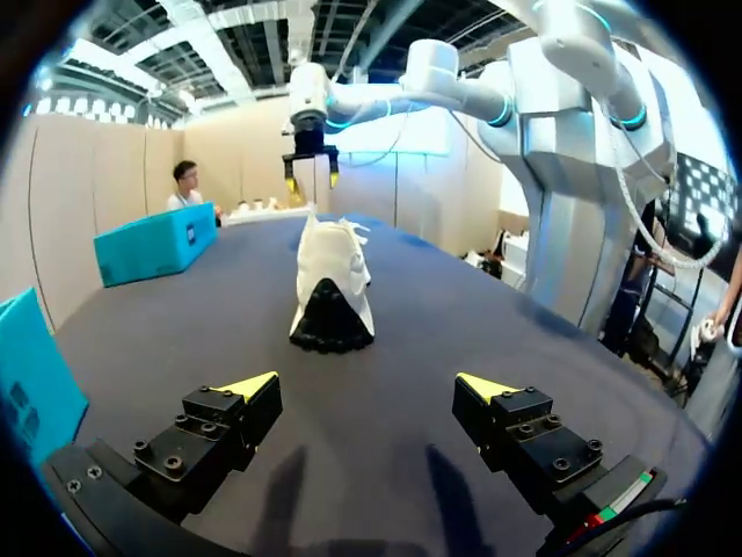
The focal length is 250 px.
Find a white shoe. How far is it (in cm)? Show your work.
Position in the image: (333, 322)
Edges: (330, 350), (342, 221)
Size in the image = sqrt((342 - 330)**2 + (350 - 221)**2) = 130 px
Actual size ~ 12.8 cm
Depth = focal length * actual size / size in the image = 250 * 12.8 / 130 = 24.6 cm
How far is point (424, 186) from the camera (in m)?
2.36
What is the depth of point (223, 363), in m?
0.21
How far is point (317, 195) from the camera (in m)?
2.30
